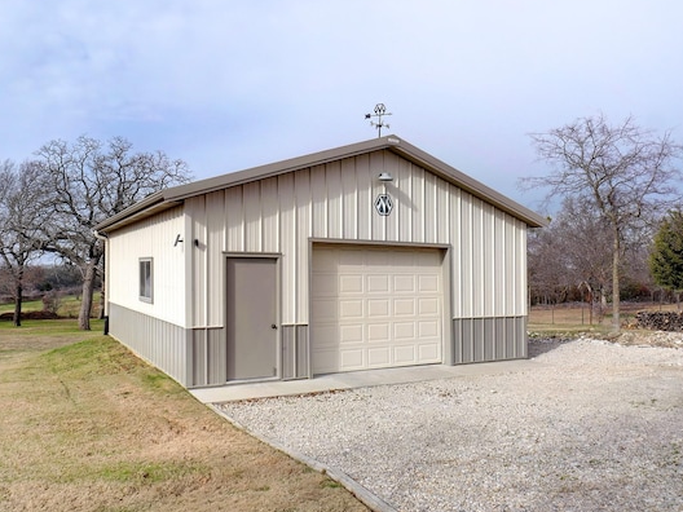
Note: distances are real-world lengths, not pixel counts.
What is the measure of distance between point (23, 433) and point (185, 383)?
224cm

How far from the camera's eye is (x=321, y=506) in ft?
13.1

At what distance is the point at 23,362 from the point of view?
12.3 m

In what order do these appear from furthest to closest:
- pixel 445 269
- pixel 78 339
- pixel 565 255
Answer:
pixel 565 255, pixel 78 339, pixel 445 269

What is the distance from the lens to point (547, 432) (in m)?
5.92

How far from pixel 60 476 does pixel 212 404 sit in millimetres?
2624

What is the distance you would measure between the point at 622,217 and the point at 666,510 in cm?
1744

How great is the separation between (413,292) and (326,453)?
5190mm

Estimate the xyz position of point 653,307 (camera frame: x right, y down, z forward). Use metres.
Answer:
(19.13, 3.13, 33.81)

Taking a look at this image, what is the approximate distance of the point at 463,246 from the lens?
34.2 feet

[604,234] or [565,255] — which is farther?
[565,255]

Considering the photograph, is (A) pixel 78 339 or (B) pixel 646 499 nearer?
(B) pixel 646 499

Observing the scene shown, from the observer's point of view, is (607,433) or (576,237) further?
(576,237)

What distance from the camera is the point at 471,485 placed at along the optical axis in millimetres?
4384

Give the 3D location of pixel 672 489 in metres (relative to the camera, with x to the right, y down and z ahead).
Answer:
(2.53, 1.79, 4.23)

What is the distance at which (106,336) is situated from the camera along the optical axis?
15.7 meters

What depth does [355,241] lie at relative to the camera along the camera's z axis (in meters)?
9.35

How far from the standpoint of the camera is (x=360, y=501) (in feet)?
13.5

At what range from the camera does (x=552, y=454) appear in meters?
5.15

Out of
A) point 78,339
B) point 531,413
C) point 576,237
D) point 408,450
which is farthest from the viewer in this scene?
point 576,237

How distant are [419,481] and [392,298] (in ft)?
18.4

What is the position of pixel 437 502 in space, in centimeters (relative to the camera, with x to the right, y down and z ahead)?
(70, 180, 405)

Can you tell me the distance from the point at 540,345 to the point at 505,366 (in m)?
3.51
